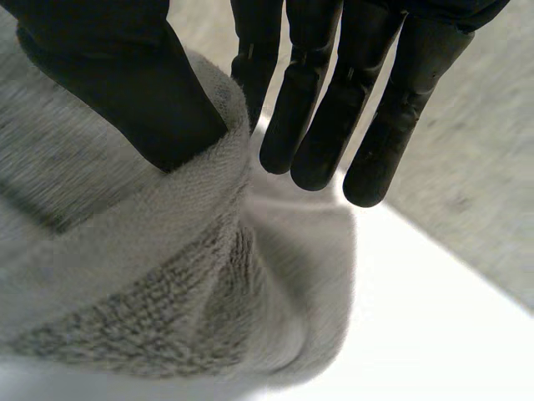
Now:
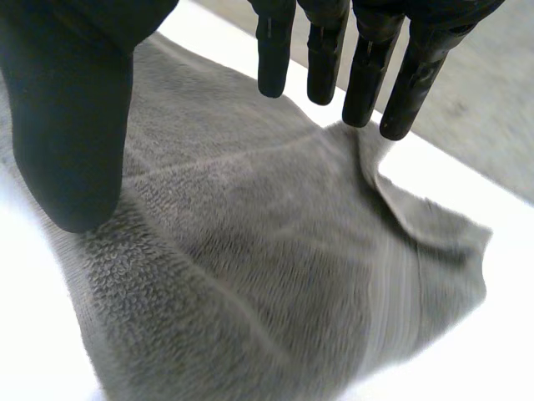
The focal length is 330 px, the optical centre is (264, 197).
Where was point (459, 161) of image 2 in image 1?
[459, 260]
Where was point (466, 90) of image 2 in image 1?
[469, 184]
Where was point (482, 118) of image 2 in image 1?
[486, 216]
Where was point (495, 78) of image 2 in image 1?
[500, 176]
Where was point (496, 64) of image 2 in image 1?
[501, 162]
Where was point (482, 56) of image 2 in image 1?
[487, 151]
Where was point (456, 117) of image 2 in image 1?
[458, 211]
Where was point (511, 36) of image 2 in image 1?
[517, 136]
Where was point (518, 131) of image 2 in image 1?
[525, 235]
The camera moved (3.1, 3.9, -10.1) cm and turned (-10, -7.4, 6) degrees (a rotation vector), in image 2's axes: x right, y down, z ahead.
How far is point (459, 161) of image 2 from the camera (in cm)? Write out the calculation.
Same point in image 1: (459, 260)
Lens distortion: small
Corrected for the turn = (459, 260) rotated by (10, 7.4, -6) degrees = (521, 180)
Shift in x = 521 - 459 = 62 px
Pixels from centre = 521 - 264 = 257 px
Depth = (focal length · move right - pixels from centre · move ahead) / shift = (330 · 3.1 - 257 · (-10.1)) / 62 = (1023 - (-2595.7)) / 62 = 3618.7 / 62 = 58.4 cm
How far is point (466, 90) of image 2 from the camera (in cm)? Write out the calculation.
Same point in image 1: (469, 184)
Lens distortion: small
Corrected for the turn = (469, 184) rotated by (10, 7.4, -6) degrees = (535, 94)
Shift in x = 535 - 466 = 69 px
Pixels from centre = 535 - 264 = 271 px
Depth = (focal length · move right - pixels from centre · move ahead) / shift = (330 · 3.1 - 271 · (-10.1)) / 69 = (1023 - (-2737.1)) / 69 = 3760.1 / 69 = 54.5 cm
